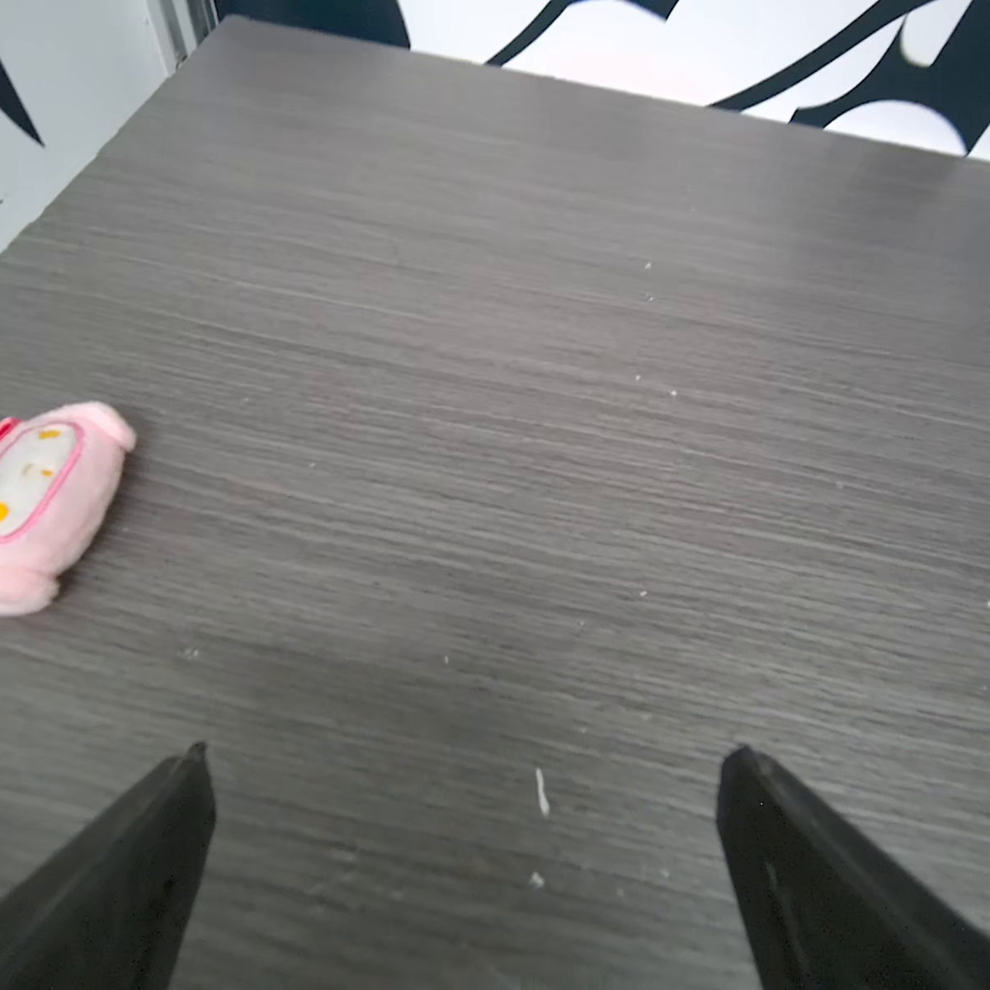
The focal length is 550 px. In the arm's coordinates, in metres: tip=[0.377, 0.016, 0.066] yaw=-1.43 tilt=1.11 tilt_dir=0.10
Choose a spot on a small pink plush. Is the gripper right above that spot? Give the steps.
Small pink plush: at (20, 520)
Going straight down, the gripper lands at: (434, 829)
Error right in the picture ≈ -0.114 m
Error up in the picture ≈ 0.064 m
Picture right, in the arm's axes = (cos(yaw), sin(yaw)) = (cos(-1.43), sin(-1.43)) = (0.140, -0.990)
Picture up, in the arm's axes = (-sin(yaw), cos(yaw)) = (0.990, 0.140)
Move = error right * picture right + error up * picture up = -0.114 * (0.140, -0.990) + 0.064 * (0.990, 0.140) = (0.047, 0.122) m
Goal = tip + move = (0.377, 0.016) + (0.047, 0.122) = (0.424, 0.138) m
Length of the move = sqrt(0.047^2 + 0.122^2) = 0.131 m
Lined up (within 0.02 m)? 0.131 >= 0.02, so no
